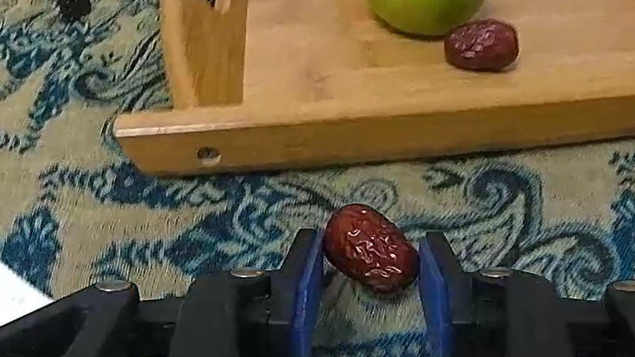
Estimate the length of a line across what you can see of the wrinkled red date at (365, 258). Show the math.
Actual span ≈ 1.8 cm
Edge pixels: (351, 279), (391, 221)
Span in the image = √((391 − 351)² + (279 − 221)²) = 70 px
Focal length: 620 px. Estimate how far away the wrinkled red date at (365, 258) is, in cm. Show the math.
Depth = focal length × actual span ÷ span in the image = 620 × 1.8 ÷ 70 = 15.9 cm
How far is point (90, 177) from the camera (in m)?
0.218
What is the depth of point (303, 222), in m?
0.206
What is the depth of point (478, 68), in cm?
26.2
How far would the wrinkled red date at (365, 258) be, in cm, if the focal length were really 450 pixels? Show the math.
Depth = focal length × actual span ÷ span in the image = 450 × 1.8 ÷ 70 = 11.6 cm
